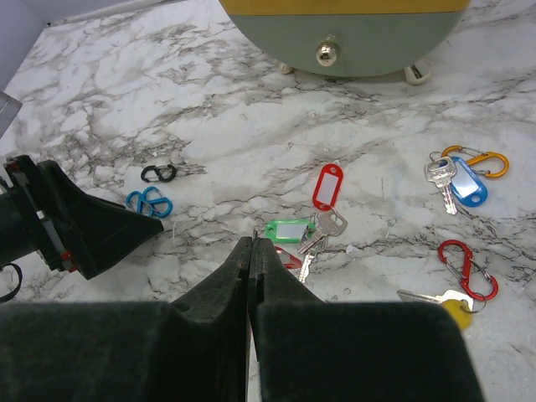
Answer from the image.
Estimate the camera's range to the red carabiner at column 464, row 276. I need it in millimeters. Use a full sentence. The red carabiner at column 464, row 276 is at a depth of 248 mm.
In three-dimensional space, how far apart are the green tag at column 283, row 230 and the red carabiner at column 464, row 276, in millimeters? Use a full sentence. The Euclidean distance from the green tag at column 283, row 230 to the red carabiner at column 464, row 276 measures 154 mm.
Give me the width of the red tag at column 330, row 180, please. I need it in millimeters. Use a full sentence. The breadth of the red tag at column 330, row 180 is about 22 mm.
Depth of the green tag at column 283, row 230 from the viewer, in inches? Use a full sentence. From the lens, the green tag at column 283, row 230 is about 12.5 in away.
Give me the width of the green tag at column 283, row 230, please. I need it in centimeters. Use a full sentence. To grasp the green tag at column 283, row 230, the gripper must open about 2.3 cm.
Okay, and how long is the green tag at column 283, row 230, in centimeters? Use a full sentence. The estimate for the length of the green tag at column 283, row 230 is 4.7 cm.
